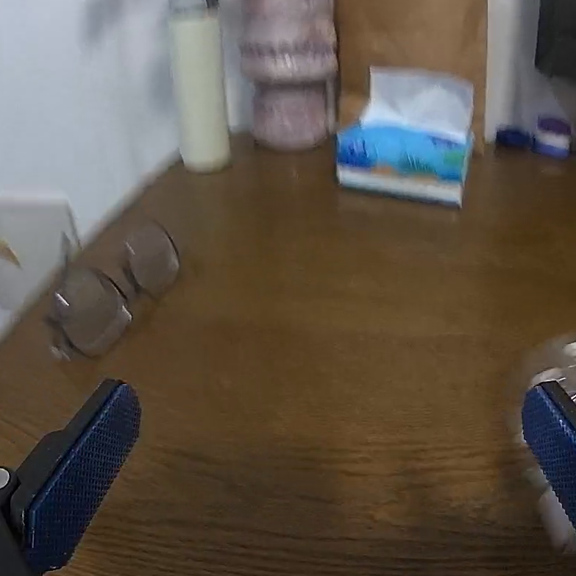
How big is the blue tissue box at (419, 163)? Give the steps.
Actual size ≈ 13.3 cm
Edge pixels: (337, 149), (466, 171)
Size in pixels = √((466 − 337)² + (171 − 149)²) = 131 px
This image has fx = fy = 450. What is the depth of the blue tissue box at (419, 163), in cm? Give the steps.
Distance from the camera = focal length × actual size ÷ size in pixels = 450 × 13.3 ÷ 131 = 45.7 cm
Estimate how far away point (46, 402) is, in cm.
22.6
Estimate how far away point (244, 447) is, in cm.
21.3
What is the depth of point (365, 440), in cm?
21.7
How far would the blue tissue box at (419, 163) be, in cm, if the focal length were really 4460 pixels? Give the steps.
Distance from the camera = focal length × actual size ÷ size in pixels = 4460 × 13.3 ÷ 131 = 452.8 cm
